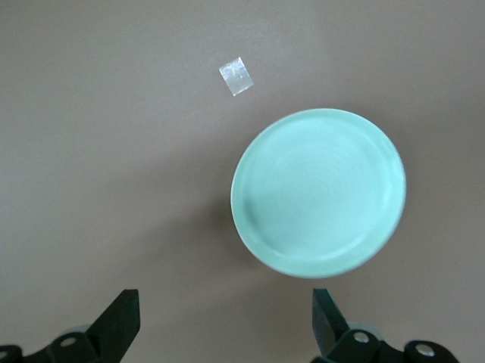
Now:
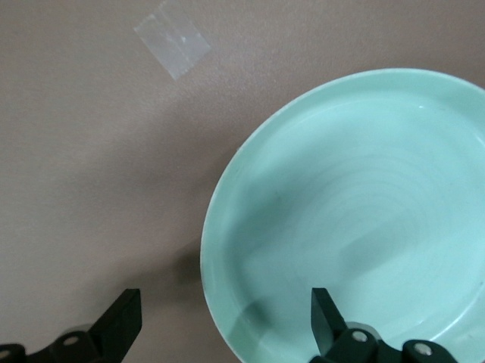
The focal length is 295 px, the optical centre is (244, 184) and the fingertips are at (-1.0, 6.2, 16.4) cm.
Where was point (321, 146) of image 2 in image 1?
[298, 139]
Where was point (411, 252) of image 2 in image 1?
[336, 201]
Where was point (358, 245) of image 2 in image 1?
[310, 193]
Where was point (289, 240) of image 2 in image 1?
[276, 185]
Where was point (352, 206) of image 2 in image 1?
[309, 172]
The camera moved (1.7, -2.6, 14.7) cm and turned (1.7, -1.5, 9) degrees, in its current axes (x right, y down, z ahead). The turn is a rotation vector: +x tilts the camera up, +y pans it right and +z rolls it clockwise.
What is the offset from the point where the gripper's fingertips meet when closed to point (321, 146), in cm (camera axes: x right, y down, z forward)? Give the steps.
Same point in image 1: (298, 139)
Lens distortion: small
Without the rotation = (298, 139) rotated by (-1.7, 1.5, -9) degrees = (299, 139)
Parallax in x = 299 - 321 = -22 px
Pixels from centre = 299 - 244 = 55 px
Depth = (focal length × move right - pixels from centre × move ahead) / parallax = (295 × 1.7 - 55 × 14.7) / (-22) = (501.5 - 808.5) / (-22) = -307 / (-22) = 14.0 cm
Right of the camera = (x - centre x) × depth / focal length = (321 - 244) × 14.0 / 295 = 3.7 cm
Down from the camera = (y - centre y) × depth / focal length = (146 - 184) × 14.0 / 295 = -1.8 cm
From the fingertips = (right, down, depth) - fingertips = (3.7, -1.8, 14.0) - (-1.0, 6.2, 16.4) = (4.7, -8.0, -2.4) cm
If I closed now, would that point be between the fingertips? no
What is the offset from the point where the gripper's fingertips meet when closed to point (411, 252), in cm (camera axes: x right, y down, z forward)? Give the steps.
Same point in image 1: (336, 201)
Lens distortion: small
Without the rotation = (336, 201) rotated by (-1.7, 1.5, -9) degrees = (347, 195)
Parallax in x = 347 - 411 = -64 px
Pixels from centre = 347 - 244 = 103 px
Depth = (focal length × move right - pixels from centre × move ahead) / parallax = (295 × 1.7 - 103 × 14.7) / (-64) = (501.5 - 1514.1) / (-64) = -1012.6 / (-64) = 15.8 cm
Right of the camera = (x - centre x) × depth / focal length = (411 - 244) × 15.8 / 295 = 8.9 cm
Down from the camera = (y - centre y) × depth / focal length = (252 - 184) × 15.8 / 295 = 3.6 cm
From the fingertips = (right, down, depth) - fingertips = (8.9, 3.6, 15.8) - (-1.0, 6.2, 16.4) = (9.9, -2.6, -0.6) cm
If I closed now, would that point be between the fingertips? no
